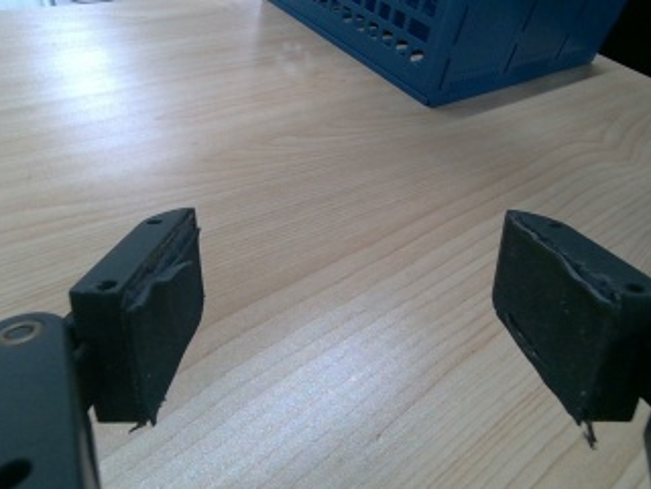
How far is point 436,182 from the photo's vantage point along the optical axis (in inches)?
10.99

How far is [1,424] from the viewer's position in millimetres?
54

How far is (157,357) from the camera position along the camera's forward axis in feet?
0.268

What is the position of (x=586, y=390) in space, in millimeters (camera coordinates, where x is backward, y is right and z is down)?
(-78, 46, 26)

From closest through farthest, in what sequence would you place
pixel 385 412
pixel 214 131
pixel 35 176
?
1. pixel 385 412
2. pixel 35 176
3. pixel 214 131

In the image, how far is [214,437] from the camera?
156 millimetres

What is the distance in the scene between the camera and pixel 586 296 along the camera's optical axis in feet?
0.255

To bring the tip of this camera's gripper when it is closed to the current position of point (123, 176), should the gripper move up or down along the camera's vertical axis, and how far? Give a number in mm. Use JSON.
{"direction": "up", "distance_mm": 33}

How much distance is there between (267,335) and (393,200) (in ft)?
0.384

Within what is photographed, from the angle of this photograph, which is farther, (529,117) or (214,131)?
(529,117)

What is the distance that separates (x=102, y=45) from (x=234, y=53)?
0.339ft

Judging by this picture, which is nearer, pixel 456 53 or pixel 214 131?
pixel 214 131

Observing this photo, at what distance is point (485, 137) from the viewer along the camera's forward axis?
326 millimetres

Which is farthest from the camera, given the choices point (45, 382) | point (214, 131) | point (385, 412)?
point (214, 131)

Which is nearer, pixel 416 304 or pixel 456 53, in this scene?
pixel 416 304

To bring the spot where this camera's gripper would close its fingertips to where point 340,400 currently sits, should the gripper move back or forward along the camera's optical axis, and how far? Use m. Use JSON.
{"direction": "forward", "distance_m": 0.064}

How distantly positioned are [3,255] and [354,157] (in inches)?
7.73

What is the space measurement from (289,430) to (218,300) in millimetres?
65

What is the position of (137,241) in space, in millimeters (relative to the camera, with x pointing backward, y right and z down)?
(-87, -37, -1)

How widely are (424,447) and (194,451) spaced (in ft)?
0.271

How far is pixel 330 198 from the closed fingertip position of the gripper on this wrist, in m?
0.148

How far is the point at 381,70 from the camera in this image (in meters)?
0.371

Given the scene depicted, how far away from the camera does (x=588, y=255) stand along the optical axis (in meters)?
0.084

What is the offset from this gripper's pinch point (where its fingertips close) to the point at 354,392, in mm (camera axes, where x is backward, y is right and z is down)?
(-67, 8, 63)

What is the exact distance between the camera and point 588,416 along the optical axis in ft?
0.261

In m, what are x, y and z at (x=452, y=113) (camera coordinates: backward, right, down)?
(-0.346, 0.100, -0.103)

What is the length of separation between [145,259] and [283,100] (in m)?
0.265
